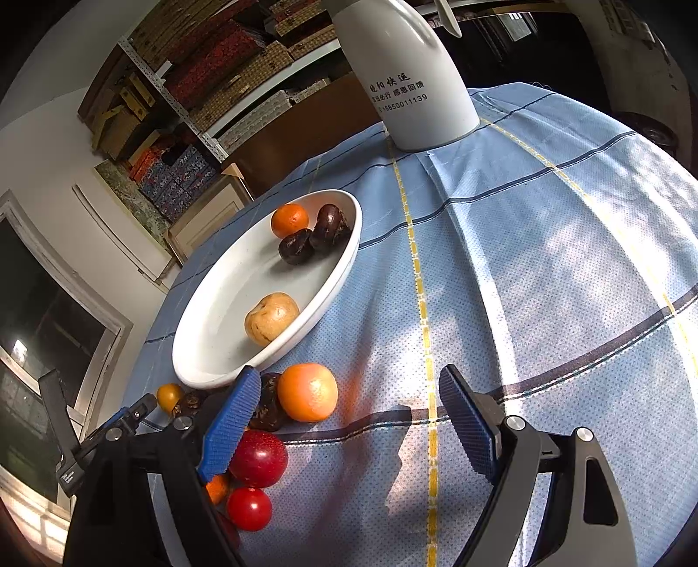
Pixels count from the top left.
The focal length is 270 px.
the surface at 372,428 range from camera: 132 mm
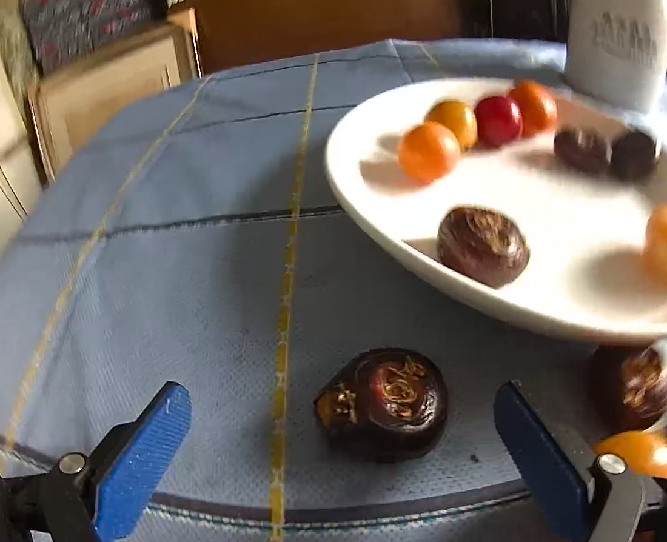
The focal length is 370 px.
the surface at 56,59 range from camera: 896 mm
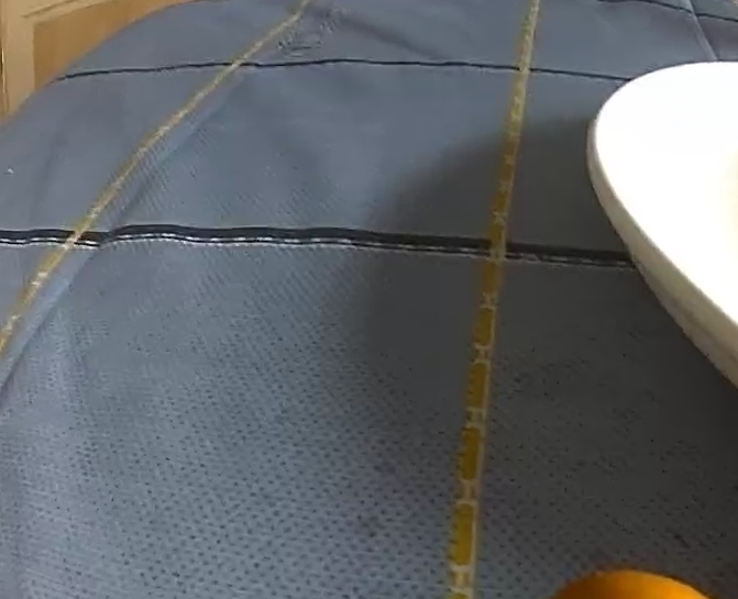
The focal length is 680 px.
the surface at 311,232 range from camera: 219 mm
